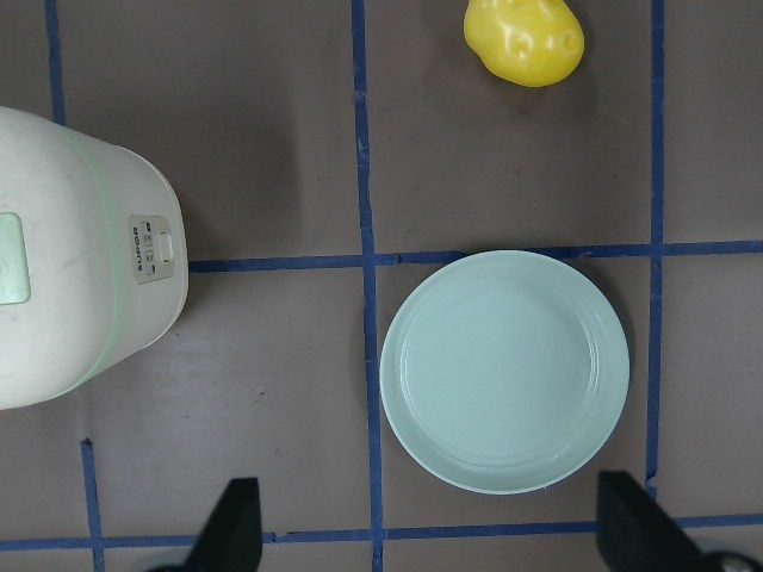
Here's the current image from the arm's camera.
- If someone denied that the pale green rectangular button seen at column 14, row 273 is nearer the camera than the pepper seen at column 528, row 42, would they be wrong or right?
A: right B: wrong
- B: wrong
- Asked which side of the pepper seen at column 528, row 42 the pale green rectangular button seen at column 14, row 273 is on, which answer would be the truth, left or right?
A: left B: right
- A: left
- If an editor dragged the two together until they overlapped, respecting occlusion by depth, which of the pepper seen at column 528, row 42 or the pale green rectangular button seen at column 14, row 273 would stay fully visible?
A: the pale green rectangular button B: the pepper
- A: the pale green rectangular button
- If I'm looking into the lens and want the pale green rectangular button seen at column 14, row 273 moved next to the pepper seen at column 528, row 42, do I move it to my right or left?
A: right B: left
- B: left
- After turning the picture upside down, would the pepper seen at column 528, row 42 end up nearer the top edge than the pale green rectangular button seen at column 14, row 273?
A: yes B: no
- B: no
